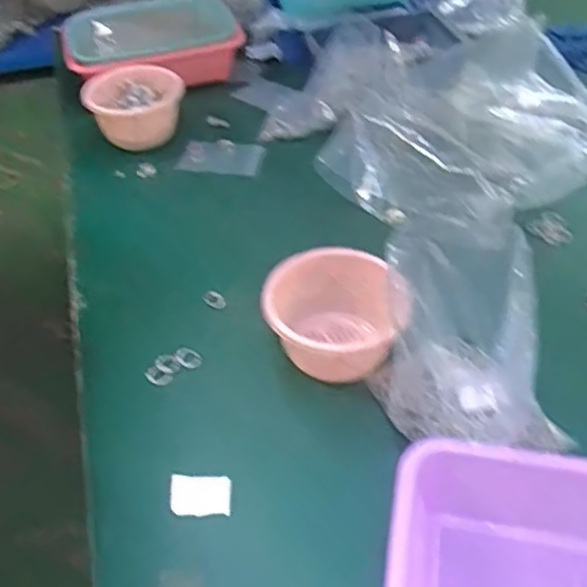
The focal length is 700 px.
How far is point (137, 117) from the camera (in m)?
1.08
